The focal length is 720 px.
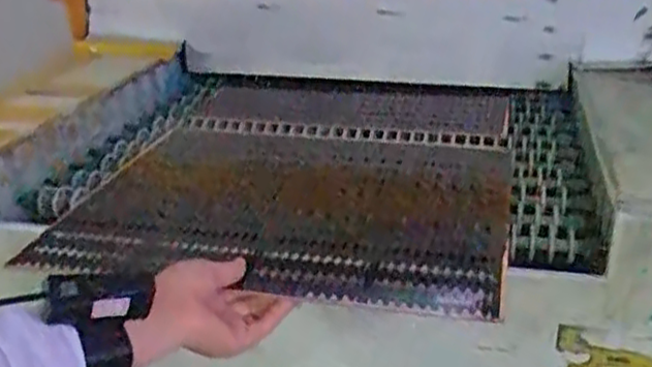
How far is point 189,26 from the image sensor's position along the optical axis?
4.654ft

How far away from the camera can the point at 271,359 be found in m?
0.82

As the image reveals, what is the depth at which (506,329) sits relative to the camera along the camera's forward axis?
70.6 cm

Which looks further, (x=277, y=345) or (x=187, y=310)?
(x=277, y=345)

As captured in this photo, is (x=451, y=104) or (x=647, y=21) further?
(x=451, y=104)

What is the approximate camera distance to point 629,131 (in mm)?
896

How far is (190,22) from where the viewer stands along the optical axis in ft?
4.66

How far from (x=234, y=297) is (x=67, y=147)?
49.3cm

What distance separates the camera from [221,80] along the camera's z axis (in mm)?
1312

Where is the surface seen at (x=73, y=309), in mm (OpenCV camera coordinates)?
(-175, 88, 505)

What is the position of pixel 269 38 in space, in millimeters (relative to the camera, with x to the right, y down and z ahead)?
(-106, -271, 1357)

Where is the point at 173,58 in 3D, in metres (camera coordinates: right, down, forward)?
(-0.289, -0.236, 1.374)

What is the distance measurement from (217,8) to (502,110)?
62.7cm

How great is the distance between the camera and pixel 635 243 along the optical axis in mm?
651

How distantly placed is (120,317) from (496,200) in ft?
1.57

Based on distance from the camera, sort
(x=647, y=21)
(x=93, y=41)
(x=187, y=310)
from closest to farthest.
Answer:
(x=187, y=310) < (x=647, y=21) < (x=93, y=41)

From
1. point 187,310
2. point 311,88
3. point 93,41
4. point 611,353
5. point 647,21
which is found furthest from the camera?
point 93,41

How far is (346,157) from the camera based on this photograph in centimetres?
98.3

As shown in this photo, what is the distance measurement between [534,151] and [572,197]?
0.19 metres

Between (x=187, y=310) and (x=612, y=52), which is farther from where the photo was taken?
(x=612, y=52)

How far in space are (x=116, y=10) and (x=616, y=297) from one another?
1053 mm

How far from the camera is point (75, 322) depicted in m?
0.51

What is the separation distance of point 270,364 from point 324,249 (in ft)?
0.51
